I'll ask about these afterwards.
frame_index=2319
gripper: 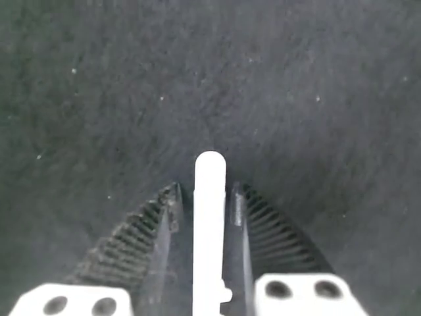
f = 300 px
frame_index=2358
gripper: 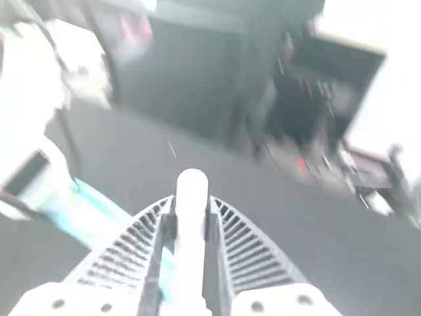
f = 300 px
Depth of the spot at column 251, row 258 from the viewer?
That's 9.6 centimetres.

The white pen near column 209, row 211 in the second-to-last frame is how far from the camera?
12.2 centimetres.

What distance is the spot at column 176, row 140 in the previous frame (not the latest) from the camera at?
Estimated at 11.7 centimetres.

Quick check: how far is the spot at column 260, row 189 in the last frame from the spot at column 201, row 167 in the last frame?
They're about 11.2 centimetres apart.

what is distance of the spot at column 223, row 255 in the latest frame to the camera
9.8 centimetres, roughly.

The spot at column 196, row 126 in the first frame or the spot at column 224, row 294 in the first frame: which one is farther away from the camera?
The farther one is the spot at column 224, row 294 in the first frame.

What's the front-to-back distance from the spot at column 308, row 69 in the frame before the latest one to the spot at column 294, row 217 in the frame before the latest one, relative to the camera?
Depth difference is 2.3 centimetres.

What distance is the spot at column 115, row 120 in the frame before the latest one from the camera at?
Depth: 11.3 centimetres.

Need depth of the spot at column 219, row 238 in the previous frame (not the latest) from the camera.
About 12.6 centimetres.

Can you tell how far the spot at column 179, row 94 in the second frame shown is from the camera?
Roughly 77.4 centimetres from the viewpoint.

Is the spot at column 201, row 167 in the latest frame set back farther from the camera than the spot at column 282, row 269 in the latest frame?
yes

